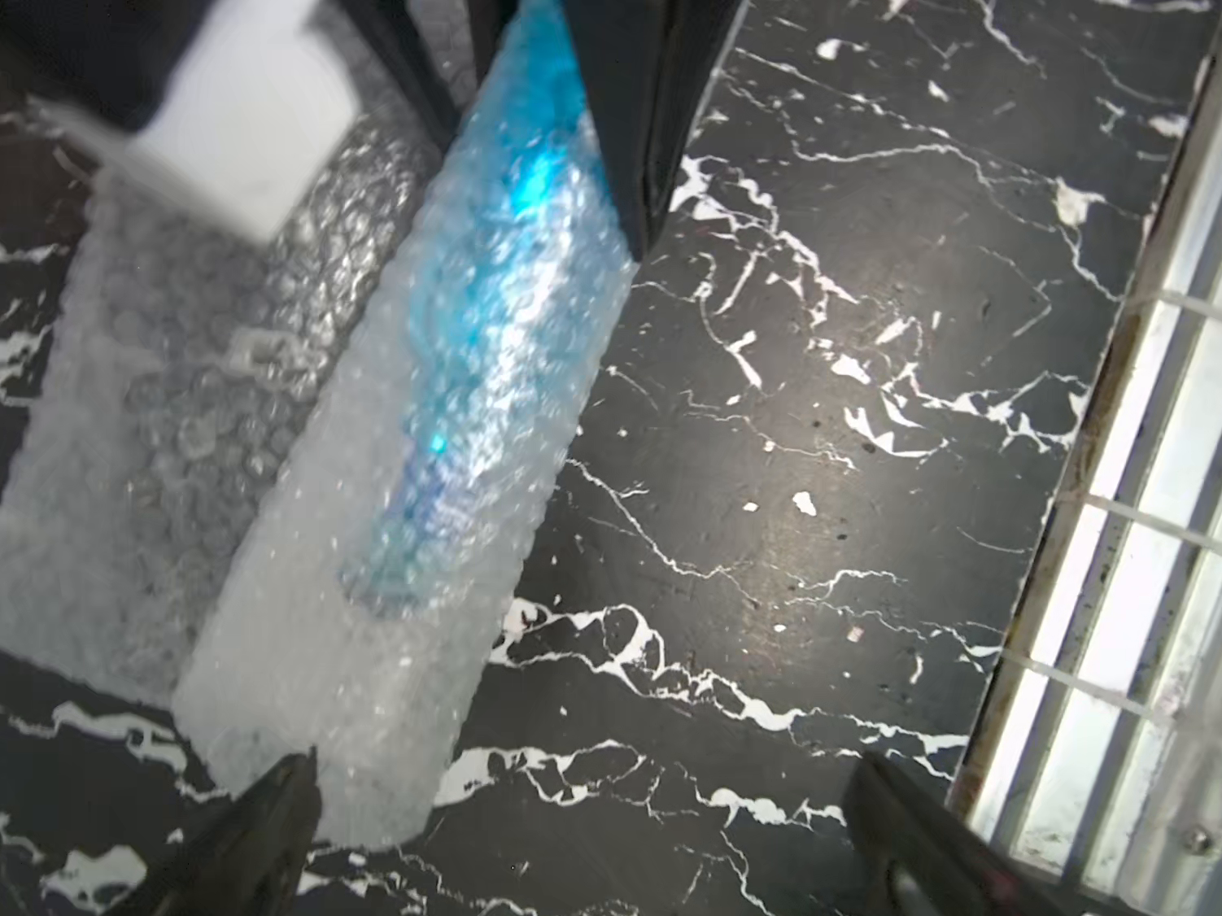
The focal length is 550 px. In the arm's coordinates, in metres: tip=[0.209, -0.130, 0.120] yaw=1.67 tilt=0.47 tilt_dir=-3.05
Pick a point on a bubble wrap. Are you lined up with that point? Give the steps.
Bubble wrap: pixel (201, 331)
Spot straight below the gripper: (586, 620)
Offset right in the image: about -0.138 m
Offset up in the image: about 0.100 m
Image right, in the arm's axes = (cos(yaw), sin(yaw)) = (cos(1.67), sin(1.67)) = (-0.099, 0.995)
Image up, in the arm's axes = (-sin(yaw), cos(yaw)) = (-0.995, -0.099)
Move = offset right * image right + offset up * image up = -0.138 * (-0.099, 0.995) + 0.100 * (-0.995, -0.099) = (-0.086, -0.147) m
Target = tip + move = (0.209, -0.130) + (-0.086, -0.147) = (0.123, -0.277) m
Length of the move = sqrt((-0.086)^2 + (-0.147)^2) = 0.170 m
Lined up (within 0.02 m)? 0.170 >= 0.02, so no
